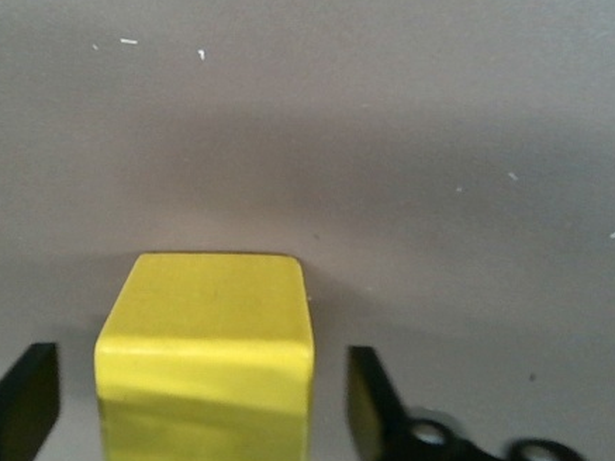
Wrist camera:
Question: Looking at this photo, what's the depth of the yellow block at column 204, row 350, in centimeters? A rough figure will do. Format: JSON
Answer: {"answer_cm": 12}

